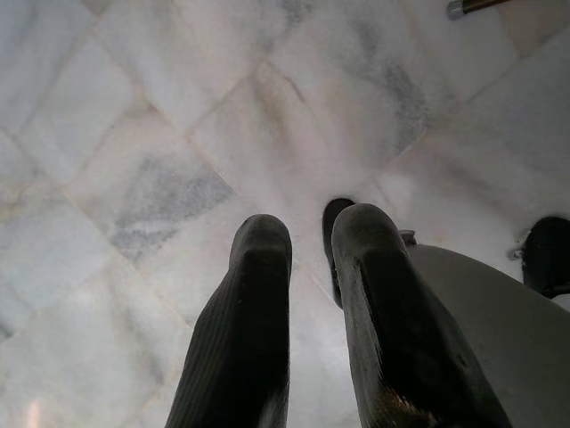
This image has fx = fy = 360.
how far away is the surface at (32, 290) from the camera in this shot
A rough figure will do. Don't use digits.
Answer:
seven hundred fourteen millimetres
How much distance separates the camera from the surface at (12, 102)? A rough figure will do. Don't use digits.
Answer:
six hundred eighty-one millimetres
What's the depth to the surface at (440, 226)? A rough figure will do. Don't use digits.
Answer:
six hundred six millimetres
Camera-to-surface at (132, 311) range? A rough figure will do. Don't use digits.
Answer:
six hundred eighty-nine millimetres
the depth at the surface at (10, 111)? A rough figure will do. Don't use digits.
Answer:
six hundred eighty-three millimetres
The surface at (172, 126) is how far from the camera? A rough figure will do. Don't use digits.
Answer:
six hundred forty-five millimetres
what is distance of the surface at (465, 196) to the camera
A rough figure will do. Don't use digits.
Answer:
five hundred ninety-eight millimetres
